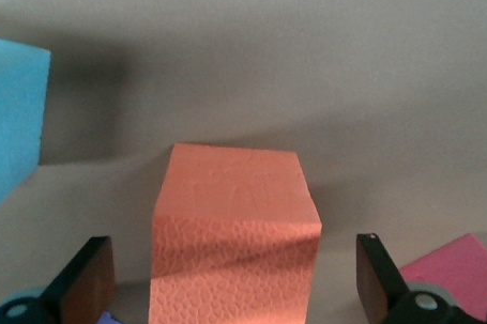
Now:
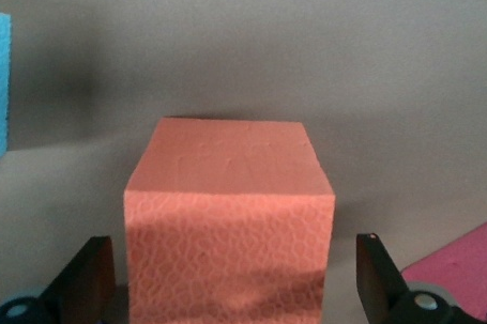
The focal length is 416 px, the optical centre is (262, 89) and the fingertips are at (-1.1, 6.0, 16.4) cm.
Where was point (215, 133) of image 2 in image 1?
[223, 160]
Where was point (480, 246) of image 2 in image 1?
[442, 263]
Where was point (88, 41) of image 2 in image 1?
[114, 73]
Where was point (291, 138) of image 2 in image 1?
[287, 168]
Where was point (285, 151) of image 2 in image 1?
[281, 181]
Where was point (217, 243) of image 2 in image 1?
[224, 258]
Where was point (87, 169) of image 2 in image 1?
[108, 183]
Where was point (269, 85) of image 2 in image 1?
[268, 115]
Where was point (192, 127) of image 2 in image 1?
[202, 154]
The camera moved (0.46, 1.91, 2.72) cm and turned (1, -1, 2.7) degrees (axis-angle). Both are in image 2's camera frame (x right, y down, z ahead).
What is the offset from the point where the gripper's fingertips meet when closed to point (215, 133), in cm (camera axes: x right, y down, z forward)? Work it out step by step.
Same point in image 1: (223, 160)
Lens distortion: small
Corrected for the turn = (223, 160) rotated by (-1, 1, -2.7) degrees = (234, 169)
Disparity in y = 169 - 133 = 36 px
Pixels from centre = 169 - 89 = 80 px
Depth = (focal length · move down - pixels from centre · move ahead) / disparity = (416 · 1.91 - 80 · 2.72) / 36 = (794.56 - 217.6) / 36 = 576.96 / 36 = 16.0 cm
Right of the camera = (x - centre x) · depth / focal length = (215 - 262) · 16.0 / 416 = -1.8 cm
Down from the camera = (y - centre y) · depth / focal length = (133 - 89) · 16.0 / 416 = 1.7 cm
From the fingertips = (right, down, depth) - fingertips = (-1.8, 1.7, 16.0) - (-1.1, 6.0, 16.4) = (-0.7, -4.3, -0.4) cm
Between the fingers? no
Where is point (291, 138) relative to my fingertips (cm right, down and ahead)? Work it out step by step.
Same point in image 1: (287, 168)
Lens distortion: small
Corrected for the turn = (287, 168) rotated by (-1, 1, -2.7) degrees = (298, 174)
Disparity in y = 174 - 138 = 36 px
Pixels from centre = 174 - 89 = 85 px
Depth = (focal length · move down - pixels from centre · move ahead) / disparity = (416 · 1.91 - 85 · 2.72) / 36 = (794.56 - 231.2) / 36 = 563.36 / 36 = 15.6 cm
Right of the camera = (x - centre x) · depth / focal length = (291 - 262) · 15.6 / 416 = 1.1 cm
Down from the camera = (y - centre y) · depth / focal length = (138 - 89) · 15.6 / 416 = 1.8 cm
From the fingertips = (right, down, depth) - fingertips = (1.1, 1.8, 15.6) - (-1.1, 6.0, 16.4) = (2.2, -4.2, -0.8) cm
Between the fingers? no
